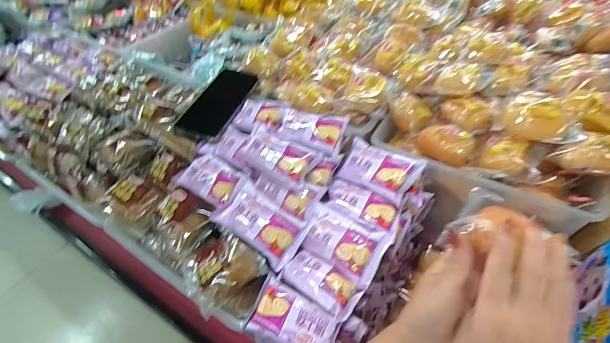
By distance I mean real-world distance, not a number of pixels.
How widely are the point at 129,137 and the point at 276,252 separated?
33.2 cm

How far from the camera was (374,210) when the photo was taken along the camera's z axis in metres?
0.396

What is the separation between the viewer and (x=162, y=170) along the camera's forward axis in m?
0.484

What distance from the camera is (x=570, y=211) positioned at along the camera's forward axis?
38.1 centimetres

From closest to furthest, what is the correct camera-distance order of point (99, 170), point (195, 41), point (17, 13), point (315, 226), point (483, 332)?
point (483, 332), point (315, 226), point (99, 170), point (195, 41), point (17, 13)

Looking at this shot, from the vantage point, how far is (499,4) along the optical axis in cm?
67.3

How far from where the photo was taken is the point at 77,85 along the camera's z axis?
65.1cm

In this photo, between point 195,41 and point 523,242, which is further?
point 195,41

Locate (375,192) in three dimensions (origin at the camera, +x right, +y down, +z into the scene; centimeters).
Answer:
(8.9, 2.6, 40.7)

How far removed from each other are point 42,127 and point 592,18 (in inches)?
41.16

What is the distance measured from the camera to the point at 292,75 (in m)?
0.563

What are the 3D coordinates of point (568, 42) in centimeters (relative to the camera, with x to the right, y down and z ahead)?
(48.7, -23.8, 60.4)

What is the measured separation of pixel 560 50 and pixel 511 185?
0.386m

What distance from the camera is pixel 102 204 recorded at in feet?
1.566

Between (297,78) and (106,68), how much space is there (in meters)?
0.420

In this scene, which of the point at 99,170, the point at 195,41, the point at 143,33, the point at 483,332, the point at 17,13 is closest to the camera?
the point at 483,332

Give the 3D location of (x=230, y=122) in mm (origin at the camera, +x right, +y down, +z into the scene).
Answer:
(-112, -73, 487)

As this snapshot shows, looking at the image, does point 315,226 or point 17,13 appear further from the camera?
point 17,13

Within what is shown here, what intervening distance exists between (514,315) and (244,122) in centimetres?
39.2

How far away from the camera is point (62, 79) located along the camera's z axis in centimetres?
67.0

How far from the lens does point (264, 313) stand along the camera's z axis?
345 mm

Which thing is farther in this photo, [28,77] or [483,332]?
[28,77]

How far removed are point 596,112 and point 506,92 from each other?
0.355 ft
